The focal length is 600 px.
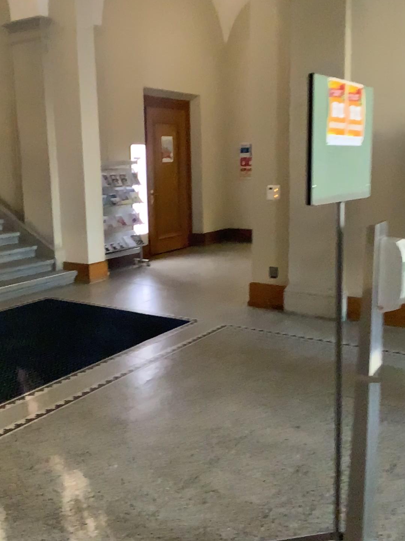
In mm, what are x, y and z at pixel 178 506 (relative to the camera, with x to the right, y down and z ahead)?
(-107, 1063, 2736)

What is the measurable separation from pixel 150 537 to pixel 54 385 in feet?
6.08

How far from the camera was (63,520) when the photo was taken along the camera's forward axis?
2647 millimetres

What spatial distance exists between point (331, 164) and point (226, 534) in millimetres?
1595

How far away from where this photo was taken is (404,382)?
391cm

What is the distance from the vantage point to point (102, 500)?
9.15 ft

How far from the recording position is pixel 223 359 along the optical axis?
462 centimetres

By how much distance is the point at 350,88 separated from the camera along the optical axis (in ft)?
6.52

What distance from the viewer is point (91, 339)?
5.02m

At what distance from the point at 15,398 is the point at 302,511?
2094mm

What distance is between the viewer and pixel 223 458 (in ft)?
10.3

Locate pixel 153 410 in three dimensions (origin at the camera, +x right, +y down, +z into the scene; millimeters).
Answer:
(-306, 871, 3758)

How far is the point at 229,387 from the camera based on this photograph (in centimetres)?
409

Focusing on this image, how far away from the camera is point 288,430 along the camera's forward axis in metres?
3.45

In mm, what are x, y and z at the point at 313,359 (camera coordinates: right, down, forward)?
(858, 684, 4615)
